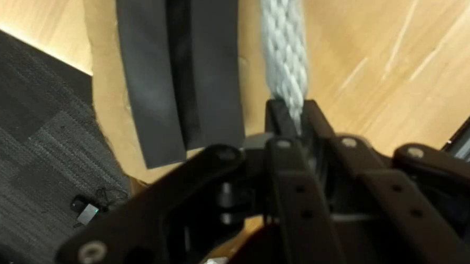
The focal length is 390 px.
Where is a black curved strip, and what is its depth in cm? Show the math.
Position in the image: (218, 25)
Endpoints: (191, 35), (237, 35)
Span in the image = 237 - 191 = 46 px
Real span: about 2.5 cm
Distance = focal length * real span / span in the image = 390 * 2.5 / 46 = 21.2 cm
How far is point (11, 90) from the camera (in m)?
1.207
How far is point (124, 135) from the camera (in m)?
0.245
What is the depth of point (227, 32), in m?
0.212
